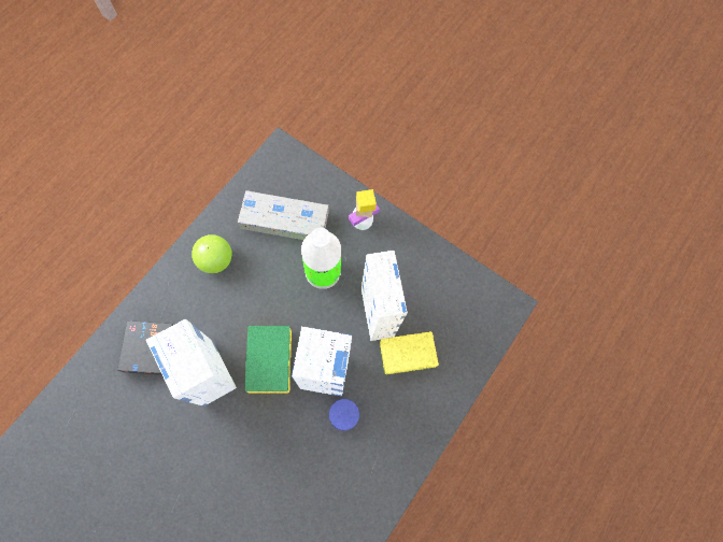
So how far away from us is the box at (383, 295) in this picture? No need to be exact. 31 in
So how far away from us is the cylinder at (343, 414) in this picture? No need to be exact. 35 in
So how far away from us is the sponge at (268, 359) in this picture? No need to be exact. 35 in
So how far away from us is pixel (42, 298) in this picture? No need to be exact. 73 in
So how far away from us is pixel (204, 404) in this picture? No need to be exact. 35 in
